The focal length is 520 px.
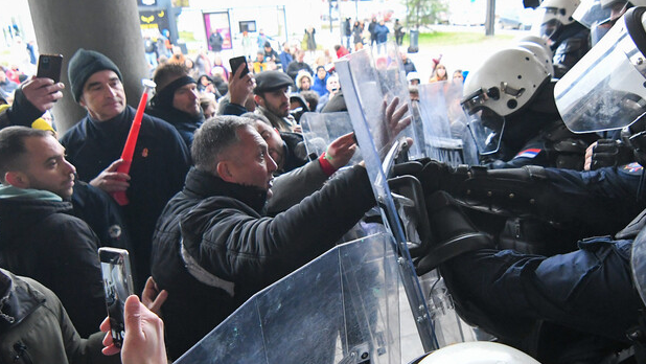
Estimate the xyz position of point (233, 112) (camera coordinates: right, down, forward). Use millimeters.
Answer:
(-580, -467, 3449)

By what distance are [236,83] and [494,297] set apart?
2449mm

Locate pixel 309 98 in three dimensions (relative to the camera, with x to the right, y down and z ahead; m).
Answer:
(-0.13, -0.93, 5.68)

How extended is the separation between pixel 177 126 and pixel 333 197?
2181 mm

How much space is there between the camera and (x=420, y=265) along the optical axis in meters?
1.56

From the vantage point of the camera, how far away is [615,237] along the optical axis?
5.40 feet

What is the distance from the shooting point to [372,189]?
1.57m

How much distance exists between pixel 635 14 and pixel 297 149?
6.29ft

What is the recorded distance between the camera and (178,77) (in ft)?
11.5

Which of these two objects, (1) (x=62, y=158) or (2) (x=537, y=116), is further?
(2) (x=537, y=116)

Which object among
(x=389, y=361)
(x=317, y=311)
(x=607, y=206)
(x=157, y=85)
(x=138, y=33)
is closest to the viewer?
(x=317, y=311)

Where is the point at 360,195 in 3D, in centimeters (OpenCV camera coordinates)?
(12, 4, 156)

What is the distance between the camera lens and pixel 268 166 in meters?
1.97

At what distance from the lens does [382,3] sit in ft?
53.3

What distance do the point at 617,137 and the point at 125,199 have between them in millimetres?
2492

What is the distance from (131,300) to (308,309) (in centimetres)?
40

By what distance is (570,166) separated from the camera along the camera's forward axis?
2.57 meters

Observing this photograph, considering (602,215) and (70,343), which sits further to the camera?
(602,215)

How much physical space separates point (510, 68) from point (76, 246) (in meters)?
2.16

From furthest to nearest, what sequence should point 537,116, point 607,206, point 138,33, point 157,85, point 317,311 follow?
1. point 138,33
2. point 157,85
3. point 537,116
4. point 607,206
5. point 317,311

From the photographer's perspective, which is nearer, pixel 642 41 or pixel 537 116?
pixel 642 41

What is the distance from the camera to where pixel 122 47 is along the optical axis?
14.7ft

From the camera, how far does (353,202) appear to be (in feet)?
5.11
